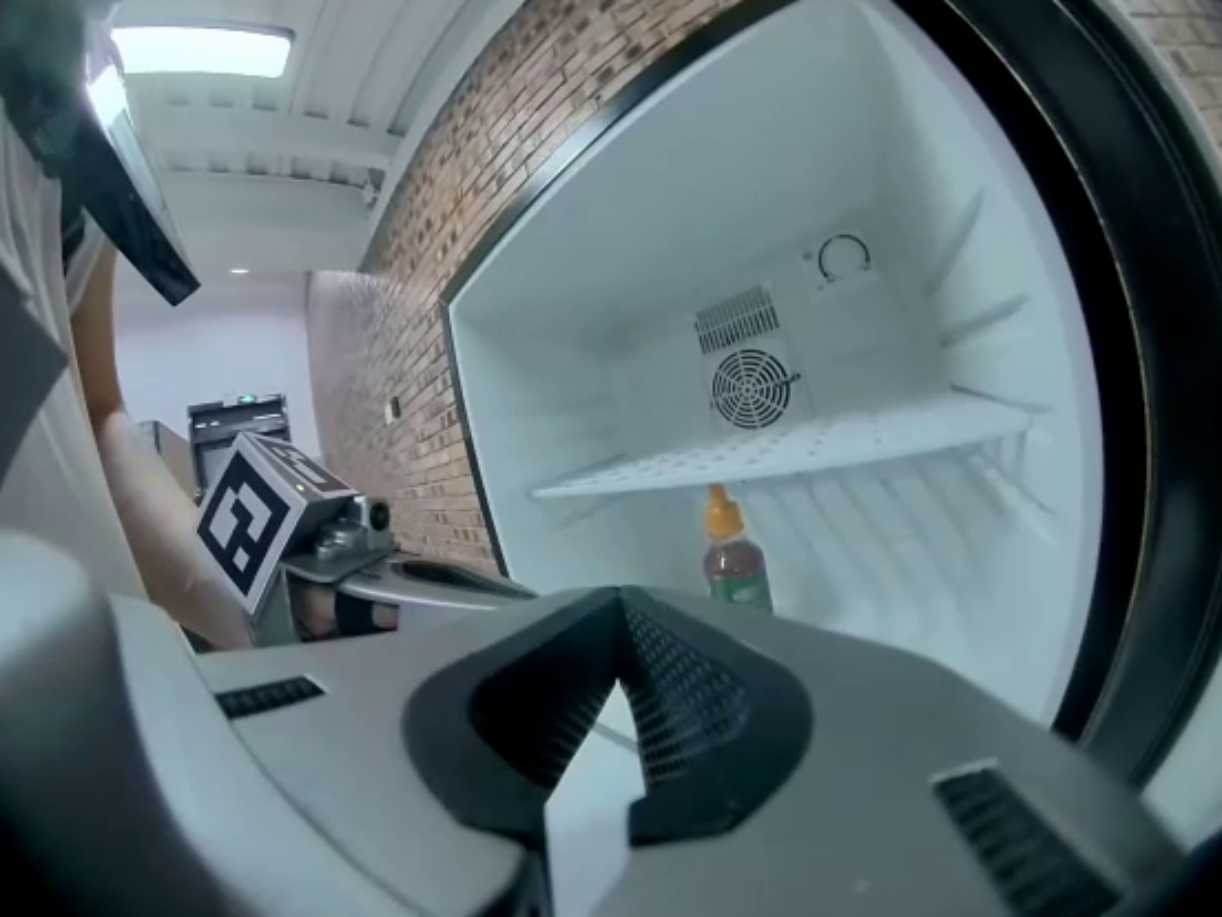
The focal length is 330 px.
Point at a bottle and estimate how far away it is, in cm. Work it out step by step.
Location: (738, 557)
Endpoints: (705, 554), (758, 545)
Size in the image = sqrt((758 - 705)^2 + (554 - 545)^2) = 54 px
True size: about 4.6 cm
Distance from the camera = focal length * true size / size in the image = 330 * 4.6 / 54 = 28.1 cm
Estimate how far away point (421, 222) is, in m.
1.08
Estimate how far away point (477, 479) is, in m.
0.31
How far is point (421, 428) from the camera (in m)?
1.25
